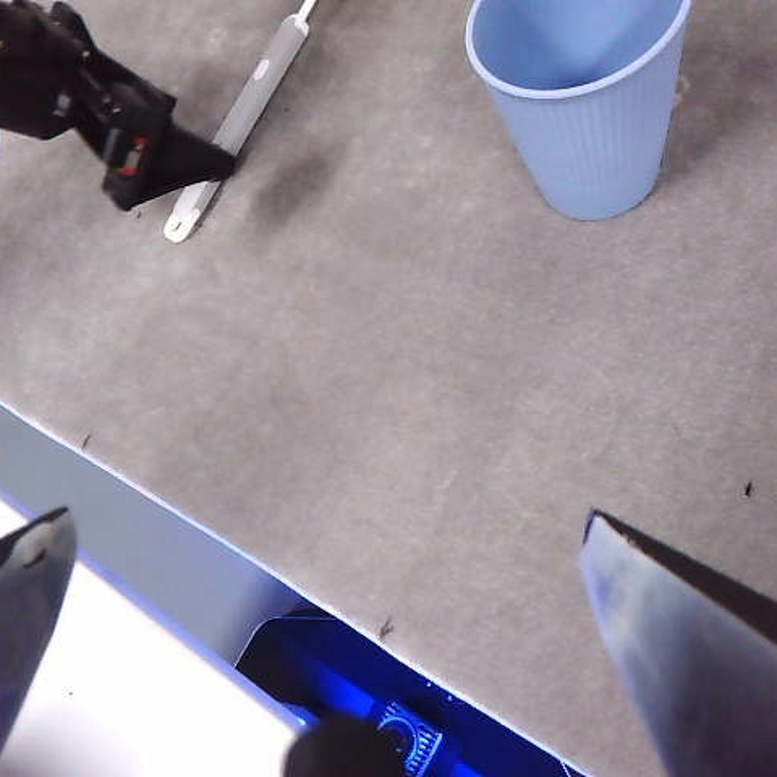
gripper centering move for the cup located at (599, 125) = 4.1 inches right, then 2.5 inches up
the cup located at (599, 125) range from camera = 11.1 inches
